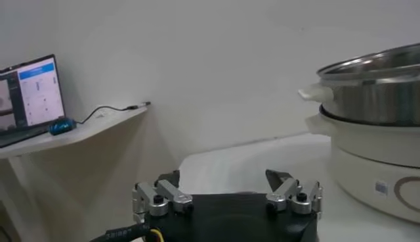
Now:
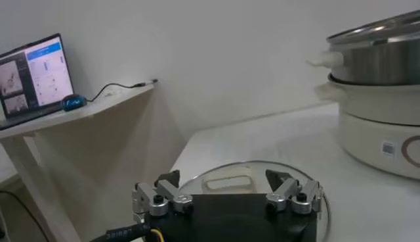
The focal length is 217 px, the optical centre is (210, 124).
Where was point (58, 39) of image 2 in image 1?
[52, 59]
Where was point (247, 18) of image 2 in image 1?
[240, 45]
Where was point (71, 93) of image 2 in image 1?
[61, 113]
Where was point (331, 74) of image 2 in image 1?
[321, 106]
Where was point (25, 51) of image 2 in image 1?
[17, 70]
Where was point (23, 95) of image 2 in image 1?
[12, 114]
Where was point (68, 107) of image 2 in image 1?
[56, 131]
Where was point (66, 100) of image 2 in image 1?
[54, 124]
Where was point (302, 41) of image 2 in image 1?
[294, 68]
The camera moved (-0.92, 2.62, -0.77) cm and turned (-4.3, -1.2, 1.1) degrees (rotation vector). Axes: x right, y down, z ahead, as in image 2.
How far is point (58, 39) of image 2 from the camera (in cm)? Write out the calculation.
In image 1: (52, 59)
Lens distortion: small
With the camera's turn undone = (52, 59) rotated by (4.3, 1.2, -1.1) degrees = (54, 45)
Disparity in y = 45 - 39 = 6 px, too small to triangulate
Estimated depth: about 71.2 cm
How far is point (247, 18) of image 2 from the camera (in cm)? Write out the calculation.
In image 1: (240, 45)
Lens distortion: small
With the camera's turn undone = (240, 45) rotated by (4.3, 1.2, -1.1) degrees = (244, 25)
Disparity in y = 25 - 18 = 7 px, too small to triangulate
Estimated depth: about 66.2 cm
